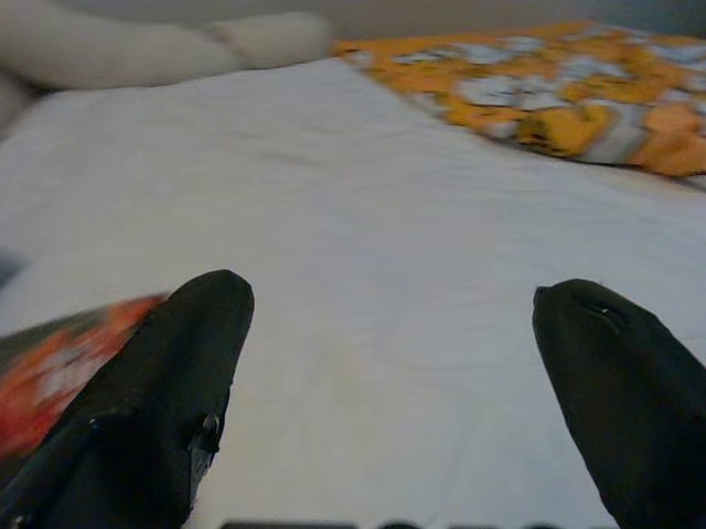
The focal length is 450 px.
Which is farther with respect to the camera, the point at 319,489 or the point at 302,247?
the point at 302,247

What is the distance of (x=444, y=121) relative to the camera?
72.7cm

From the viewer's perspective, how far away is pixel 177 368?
0.065m

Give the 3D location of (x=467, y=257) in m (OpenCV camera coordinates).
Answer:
(0.103, -0.009, 0.433)

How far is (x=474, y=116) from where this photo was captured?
0.706 m

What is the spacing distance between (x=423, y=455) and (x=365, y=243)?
0.233m

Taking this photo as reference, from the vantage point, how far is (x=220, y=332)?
0.082 meters

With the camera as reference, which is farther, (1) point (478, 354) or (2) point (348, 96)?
(2) point (348, 96)

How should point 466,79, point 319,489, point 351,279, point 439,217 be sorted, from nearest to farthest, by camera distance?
point 319,489
point 351,279
point 439,217
point 466,79

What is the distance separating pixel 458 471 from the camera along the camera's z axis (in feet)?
0.881

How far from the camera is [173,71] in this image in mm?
985

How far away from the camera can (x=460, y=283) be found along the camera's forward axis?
0.401 metres

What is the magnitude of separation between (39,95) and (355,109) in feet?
2.316

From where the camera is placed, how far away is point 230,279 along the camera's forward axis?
94 mm

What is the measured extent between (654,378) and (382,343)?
0.934ft

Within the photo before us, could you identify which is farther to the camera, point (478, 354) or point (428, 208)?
point (428, 208)

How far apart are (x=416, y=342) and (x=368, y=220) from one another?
0.184 metres

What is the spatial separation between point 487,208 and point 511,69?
577mm

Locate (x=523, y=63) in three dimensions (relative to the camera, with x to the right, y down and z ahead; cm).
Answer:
(35.5, -44.4, 96.9)

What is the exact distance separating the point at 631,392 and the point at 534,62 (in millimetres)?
1075

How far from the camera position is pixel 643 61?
35.03 inches

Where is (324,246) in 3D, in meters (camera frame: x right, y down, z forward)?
(-0.036, -0.020, 0.454)

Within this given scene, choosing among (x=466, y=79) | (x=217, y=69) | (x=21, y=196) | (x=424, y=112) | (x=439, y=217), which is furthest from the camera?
(x=217, y=69)
